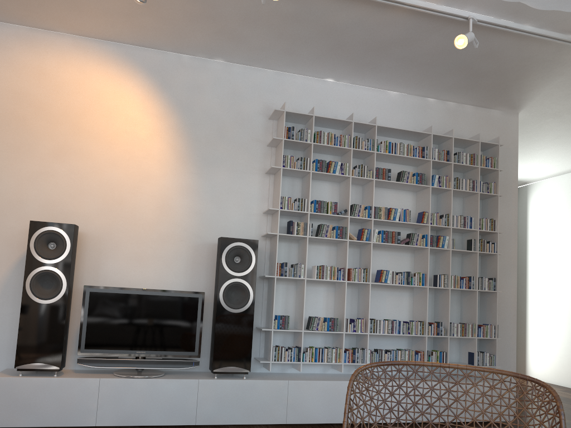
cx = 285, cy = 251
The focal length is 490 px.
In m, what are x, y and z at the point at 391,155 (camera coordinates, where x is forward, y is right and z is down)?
(4.09, 0.88, -0.79)

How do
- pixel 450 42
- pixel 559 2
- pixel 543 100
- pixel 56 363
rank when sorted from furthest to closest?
1. pixel 543 100
2. pixel 450 42
3. pixel 56 363
4. pixel 559 2

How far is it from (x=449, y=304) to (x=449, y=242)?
1.69 ft

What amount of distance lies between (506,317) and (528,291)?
9.38 feet

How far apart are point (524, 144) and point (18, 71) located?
5.02 metres

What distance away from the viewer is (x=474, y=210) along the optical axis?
169 inches

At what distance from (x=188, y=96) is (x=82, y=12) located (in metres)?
0.90

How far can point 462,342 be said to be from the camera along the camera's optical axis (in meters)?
4.31

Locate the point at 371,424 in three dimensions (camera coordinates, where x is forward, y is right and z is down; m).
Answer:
(3.73, 0.65, 1.31)

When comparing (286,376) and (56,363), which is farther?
(286,376)

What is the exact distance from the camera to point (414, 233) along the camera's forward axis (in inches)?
170

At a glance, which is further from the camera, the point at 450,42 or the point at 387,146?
the point at 387,146

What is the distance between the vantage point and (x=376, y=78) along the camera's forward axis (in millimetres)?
4134

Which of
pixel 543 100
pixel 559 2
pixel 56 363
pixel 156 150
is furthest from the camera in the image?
pixel 543 100

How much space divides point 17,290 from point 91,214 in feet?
2.39

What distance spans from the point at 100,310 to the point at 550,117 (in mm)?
4394

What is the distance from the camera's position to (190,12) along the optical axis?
331 cm

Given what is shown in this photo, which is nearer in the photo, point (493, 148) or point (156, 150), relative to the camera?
point (156, 150)

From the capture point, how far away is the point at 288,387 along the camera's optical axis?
3548mm

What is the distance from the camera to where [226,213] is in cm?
389

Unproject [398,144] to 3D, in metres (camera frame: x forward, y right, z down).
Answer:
(4.10, 0.94, -0.89)

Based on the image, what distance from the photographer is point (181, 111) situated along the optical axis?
12.7 feet

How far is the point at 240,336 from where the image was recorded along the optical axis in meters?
3.52
